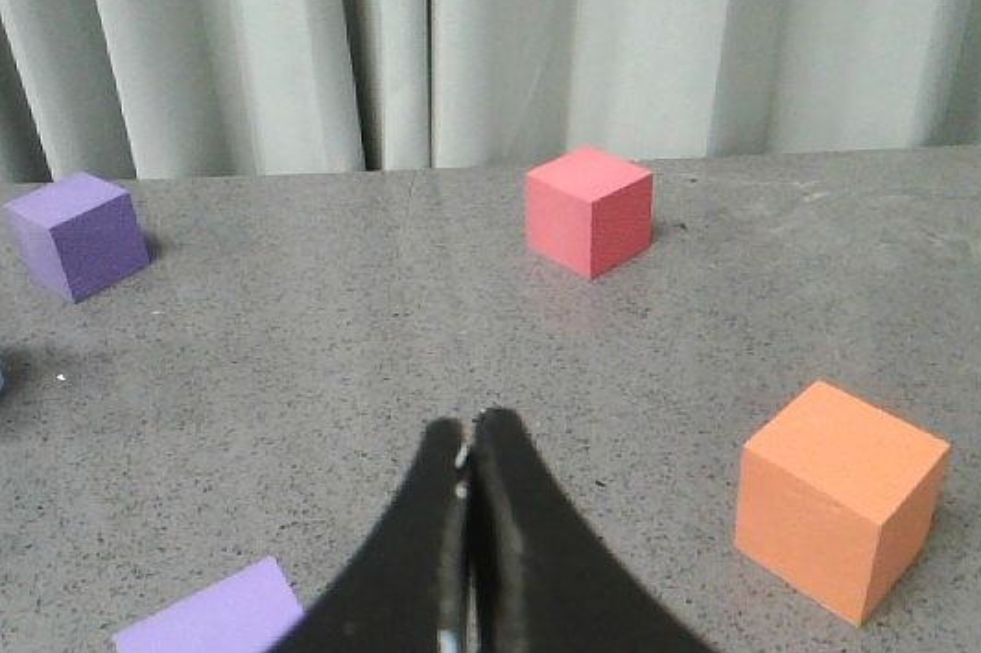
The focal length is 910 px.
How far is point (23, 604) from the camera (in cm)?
41.0
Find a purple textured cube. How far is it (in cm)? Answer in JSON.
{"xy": [80, 238], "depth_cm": 60.7}
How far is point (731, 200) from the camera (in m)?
0.688
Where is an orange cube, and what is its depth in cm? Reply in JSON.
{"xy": [838, 487], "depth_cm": 35.9}
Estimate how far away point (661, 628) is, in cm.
6.9
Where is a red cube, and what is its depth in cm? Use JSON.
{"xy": [589, 200], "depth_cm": 57.9}
